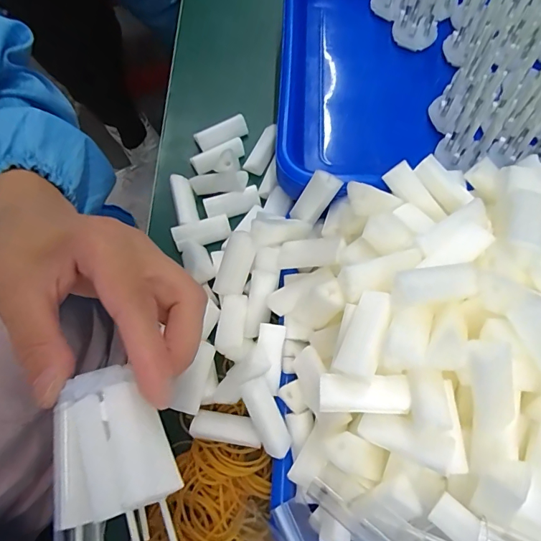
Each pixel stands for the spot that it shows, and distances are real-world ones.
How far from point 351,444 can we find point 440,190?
16.1 centimetres

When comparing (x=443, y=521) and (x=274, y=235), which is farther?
(x=274, y=235)

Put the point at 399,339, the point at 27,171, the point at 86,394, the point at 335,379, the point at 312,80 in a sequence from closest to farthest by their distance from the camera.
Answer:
the point at 86,394 → the point at 399,339 → the point at 335,379 → the point at 27,171 → the point at 312,80

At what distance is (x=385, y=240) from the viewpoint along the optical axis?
24.7 centimetres

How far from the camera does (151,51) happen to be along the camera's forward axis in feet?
3.989

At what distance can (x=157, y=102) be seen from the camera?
1.276m

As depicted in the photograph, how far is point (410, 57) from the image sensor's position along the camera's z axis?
0.376 m

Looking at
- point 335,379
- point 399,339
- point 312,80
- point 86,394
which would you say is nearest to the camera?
point 86,394

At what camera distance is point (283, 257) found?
0.931 feet

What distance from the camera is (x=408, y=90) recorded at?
14.50 inches

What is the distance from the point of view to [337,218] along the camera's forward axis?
0.272 meters

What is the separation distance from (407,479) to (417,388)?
0.050 metres

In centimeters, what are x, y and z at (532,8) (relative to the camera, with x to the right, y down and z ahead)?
(21.4, -21.4, 34.1)

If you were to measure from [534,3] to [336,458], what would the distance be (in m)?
0.382

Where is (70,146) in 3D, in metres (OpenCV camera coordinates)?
(-0.136, -0.085, 0.286)

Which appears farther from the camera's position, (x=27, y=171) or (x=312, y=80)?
(x=312, y=80)

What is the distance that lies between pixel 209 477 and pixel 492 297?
19.8cm

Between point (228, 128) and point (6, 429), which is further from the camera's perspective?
point (228, 128)

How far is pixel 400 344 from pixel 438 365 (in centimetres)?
1.9

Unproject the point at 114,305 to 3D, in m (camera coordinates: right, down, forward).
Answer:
(-0.063, 0.014, 0.169)

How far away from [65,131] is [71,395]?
0.196 m

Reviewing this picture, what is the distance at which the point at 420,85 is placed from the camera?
368 mm

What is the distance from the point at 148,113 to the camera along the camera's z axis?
1275mm
